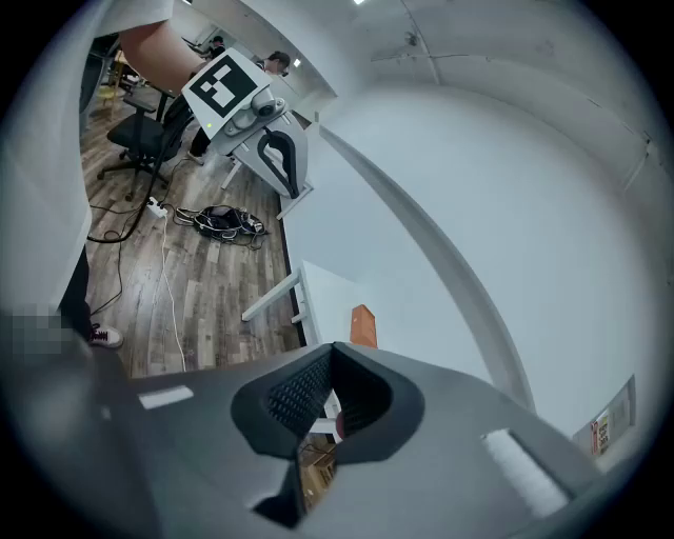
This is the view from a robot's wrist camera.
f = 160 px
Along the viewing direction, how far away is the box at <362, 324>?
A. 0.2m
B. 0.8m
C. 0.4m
B
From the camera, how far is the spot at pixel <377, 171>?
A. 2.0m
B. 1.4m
B
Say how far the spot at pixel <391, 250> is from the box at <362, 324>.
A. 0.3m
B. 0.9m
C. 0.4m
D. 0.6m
D
